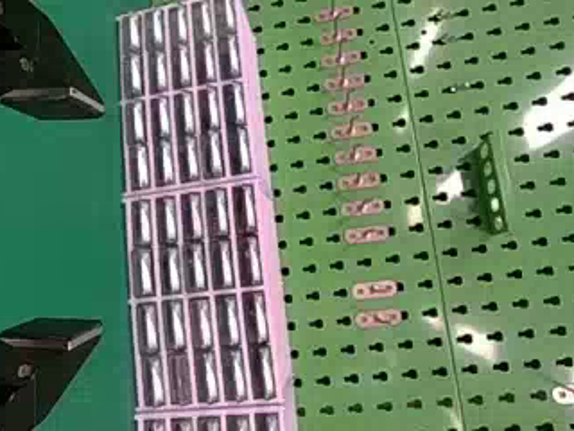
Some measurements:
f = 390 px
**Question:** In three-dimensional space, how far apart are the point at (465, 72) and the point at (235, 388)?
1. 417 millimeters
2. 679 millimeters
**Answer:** 2

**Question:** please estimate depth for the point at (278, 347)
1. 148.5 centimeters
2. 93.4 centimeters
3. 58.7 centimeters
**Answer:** 3

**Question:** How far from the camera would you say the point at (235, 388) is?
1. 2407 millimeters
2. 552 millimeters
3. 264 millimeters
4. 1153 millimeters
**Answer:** 2

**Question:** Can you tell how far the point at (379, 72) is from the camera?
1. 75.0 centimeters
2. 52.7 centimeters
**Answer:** 1

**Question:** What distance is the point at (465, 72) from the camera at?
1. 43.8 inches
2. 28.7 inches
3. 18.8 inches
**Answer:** 2

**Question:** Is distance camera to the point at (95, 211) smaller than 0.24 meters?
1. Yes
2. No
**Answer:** 2

